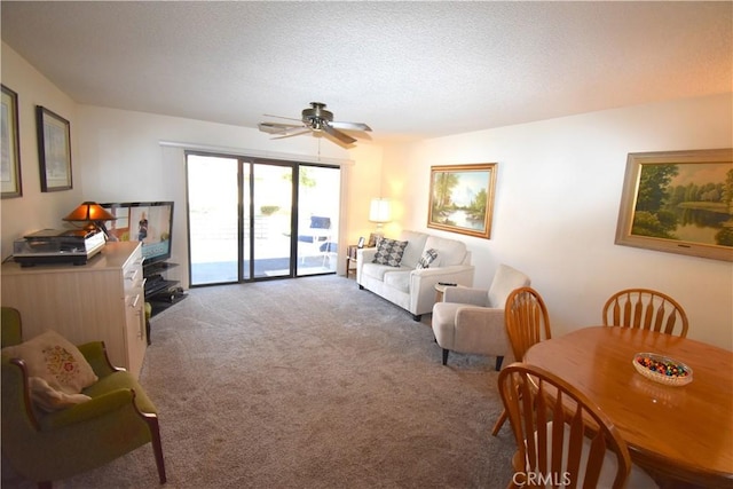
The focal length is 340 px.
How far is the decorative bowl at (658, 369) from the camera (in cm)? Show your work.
Edges: (632, 359), (692, 379)
True size ≈ 29.2 cm
Apparent size = √((692 − 632)² + (379 − 359)²) = 63 px
Distance = focal length × true size / apparent size = 340 × 29.2 / 63 = 157.6 cm
